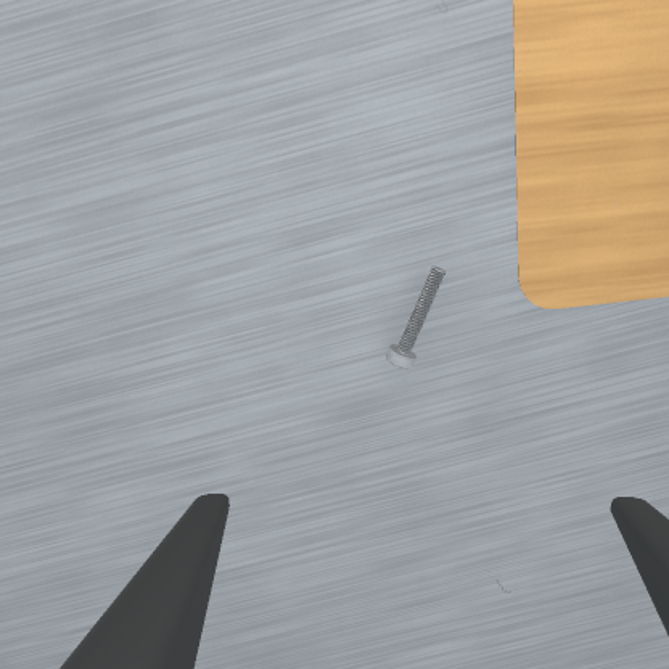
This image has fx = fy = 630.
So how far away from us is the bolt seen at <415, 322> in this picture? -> 20 cm
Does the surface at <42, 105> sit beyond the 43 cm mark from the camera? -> no
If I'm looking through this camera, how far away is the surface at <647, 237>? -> 20 cm
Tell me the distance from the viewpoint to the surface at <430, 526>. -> 24 cm
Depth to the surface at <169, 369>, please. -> 21 cm
